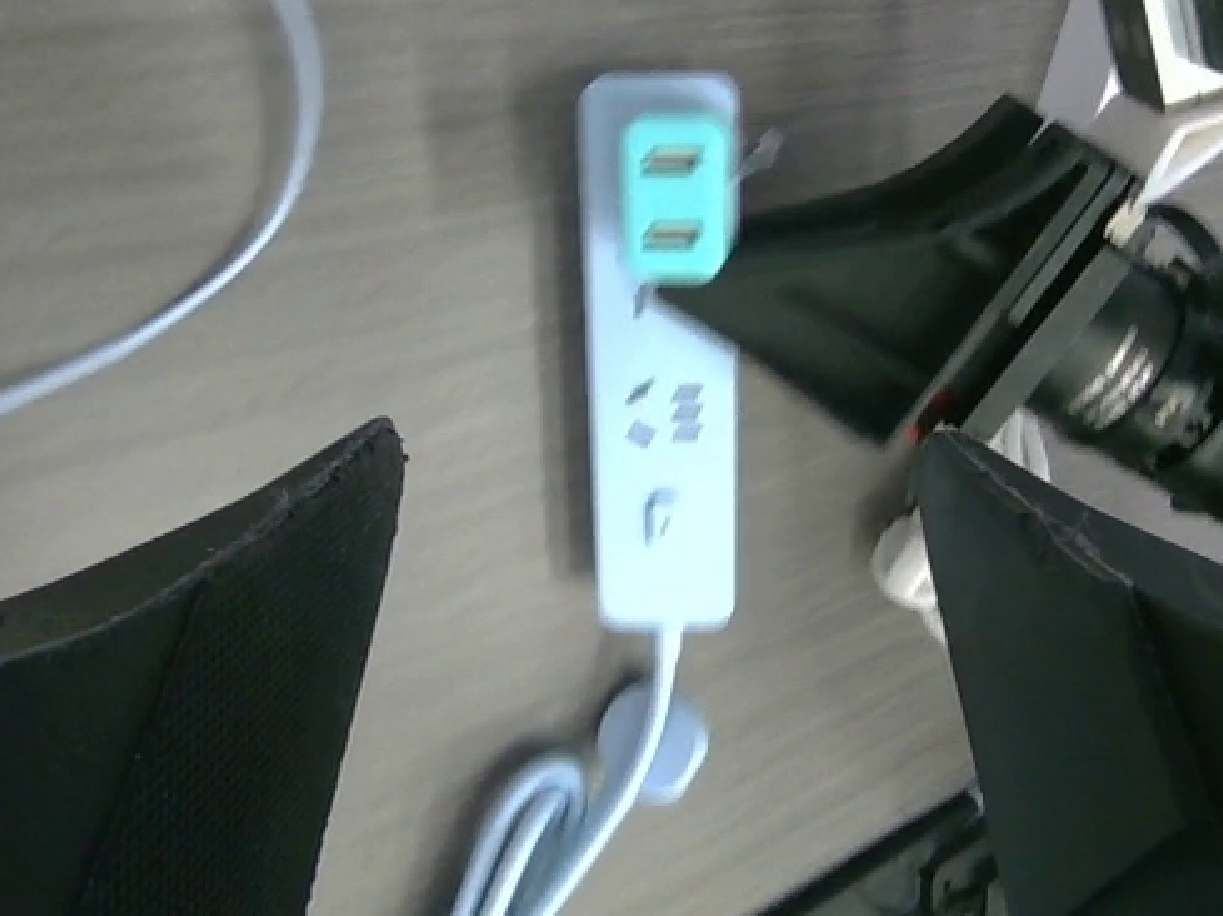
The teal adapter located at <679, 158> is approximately 3 centimetres in width.
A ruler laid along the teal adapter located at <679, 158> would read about 4 centimetres.
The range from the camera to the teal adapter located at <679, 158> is 23 centimetres.
